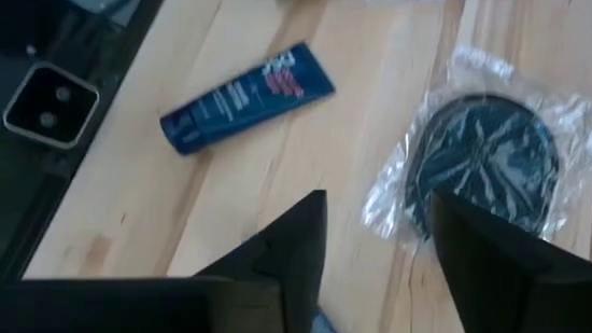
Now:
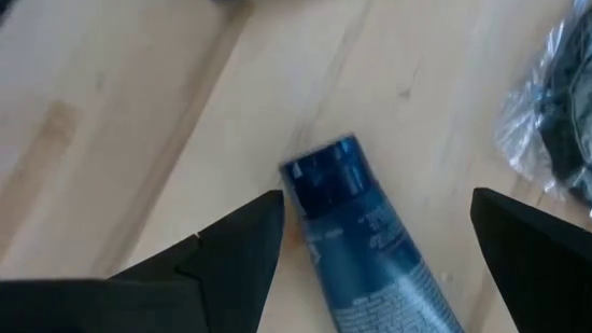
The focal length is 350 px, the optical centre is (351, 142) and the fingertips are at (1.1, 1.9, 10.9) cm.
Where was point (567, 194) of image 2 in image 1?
[430, 254]
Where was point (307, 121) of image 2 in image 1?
[250, 224]
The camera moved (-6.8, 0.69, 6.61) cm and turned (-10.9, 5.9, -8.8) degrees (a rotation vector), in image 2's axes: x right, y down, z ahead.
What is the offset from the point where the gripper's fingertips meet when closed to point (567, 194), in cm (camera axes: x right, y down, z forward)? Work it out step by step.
Same point in image 1: (430, 254)
Lens distortion: small
Corrected for the turn = (430, 254) rotated by (10.9, -5.9, 8.8) degrees = (378, 190)
Parallax in x = 378 - 567 = -189 px
Pixels from centre = 378 - 351 = 27 px
Depth = (focal length × move right - pixels from centre × move ahead) / parallax = (350 × (-6.8) - 27 × 6.61) / (-189) = (-2380 - 178.47) / (-189) = -2558.47 / (-189) = 13.5 cm
Right of the camera = (x - centre x) × depth / focal length = (567 - 351) × 13.5 / 350 = 8.3 cm
Down from the camera = (y - centre y) × depth / focal length = (194 - 142) × 13.5 / 350 = 2.0 cm
Offset = (right, down, depth) - fingertips = (8.3, 2.0, 13.5) - (1.1, 1.9, 10.9) = (7.2, 0.1, 2.6) cm
Would the fingertips close on that exact spot? no
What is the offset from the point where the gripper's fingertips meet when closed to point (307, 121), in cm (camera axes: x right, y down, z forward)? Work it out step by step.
Same point in image 1: (250, 224)
Lens distortion: small
Corrected for the turn = (250, 224) rotated by (10.9, -5.9, 8.8) degrees = (206, 139)
Parallax in x = 206 - 307 = -101 px
Pixels from centre = 206 - 351 = -145 px
Depth = (focal length × move right - pixels from centre × move ahead) / parallax = (350 × (-6.8) - (-145) × 6.61) / (-101) = (-2380 - (-958.45)) / (-101) = -1421.55 / (-101) = 14.1 cm
Right of the camera = (x - centre x) × depth / focal length = (307 - 351) × 14.1 / 350 = -1.8 cm
Down from the camera = (y - centre y) × depth / focal length = (121 - 142) × 14.1 / 350 = -0.8 cm
Offset = (right, down, depth) - fingertips = (-1.8, -0.8, 14.1) - (1.1, 1.9, 10.9) = (-2.9, -2.7, 3.2) cm
Would the fingertips close on that exact spot? no
